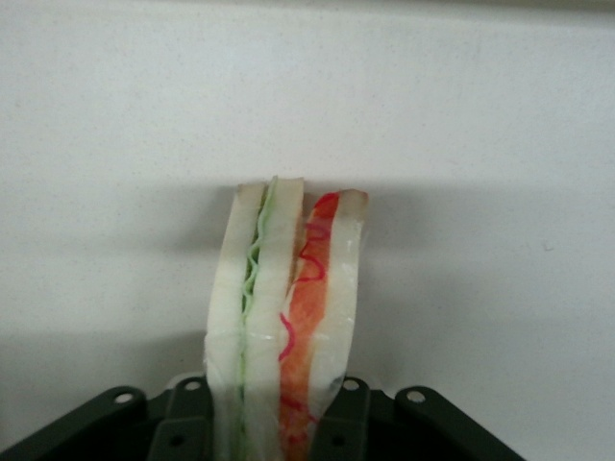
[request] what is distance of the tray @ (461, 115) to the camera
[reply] It's roughly 15.6 cm from the lens.
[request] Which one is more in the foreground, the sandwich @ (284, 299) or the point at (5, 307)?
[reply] It's the sandwich @ (284, 299).
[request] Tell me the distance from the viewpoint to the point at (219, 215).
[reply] Looks like 15.5 cm.
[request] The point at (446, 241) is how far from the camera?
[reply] Approximately 16.6 cm.
